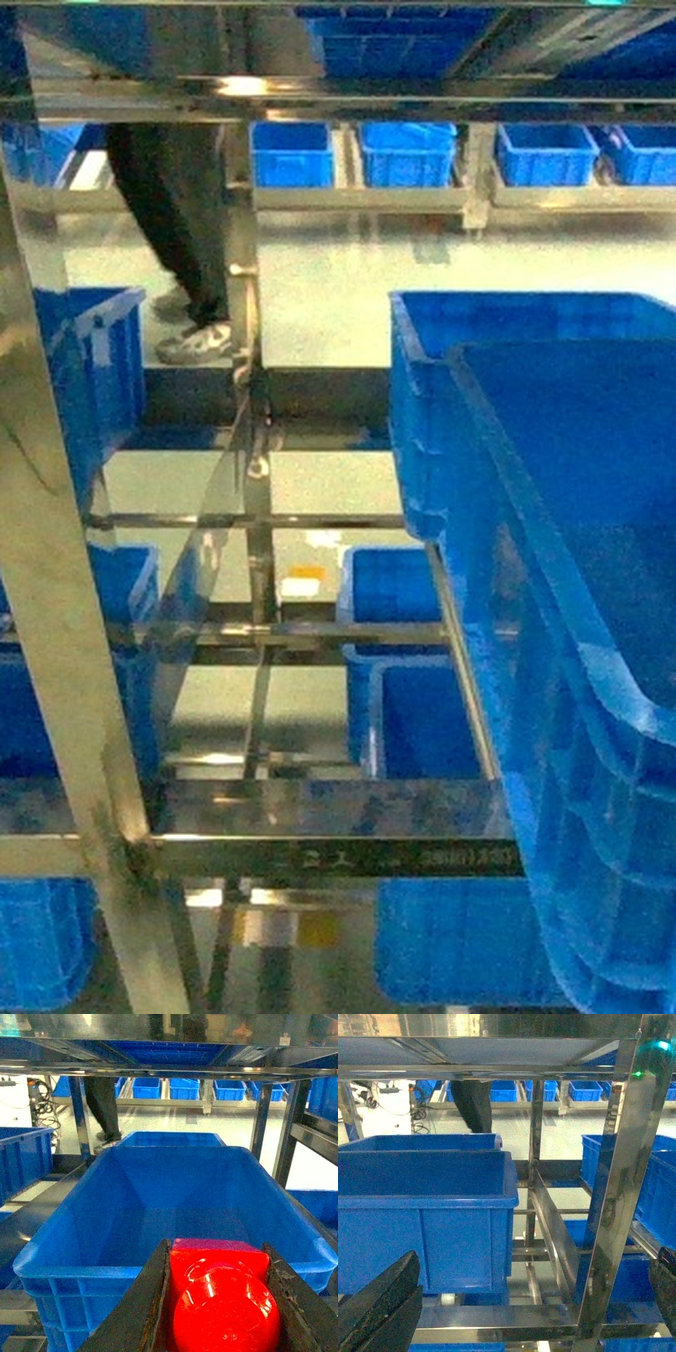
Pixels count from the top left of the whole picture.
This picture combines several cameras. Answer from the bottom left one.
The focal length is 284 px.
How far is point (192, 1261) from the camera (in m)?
0.084
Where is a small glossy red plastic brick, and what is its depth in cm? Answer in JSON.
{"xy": [222, 1310], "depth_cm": 6.8}
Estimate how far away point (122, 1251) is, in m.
0.566
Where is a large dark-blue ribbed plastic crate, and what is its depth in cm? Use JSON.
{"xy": [167, 1205], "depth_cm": 72.0}
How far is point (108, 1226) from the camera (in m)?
0.590
